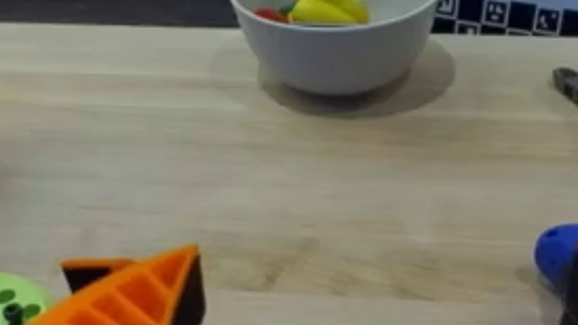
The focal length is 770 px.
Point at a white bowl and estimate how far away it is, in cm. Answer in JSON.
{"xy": [328, 60], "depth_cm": 51.5}
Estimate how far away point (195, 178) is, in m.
0.492
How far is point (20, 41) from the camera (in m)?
0.648
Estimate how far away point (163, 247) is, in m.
0.438
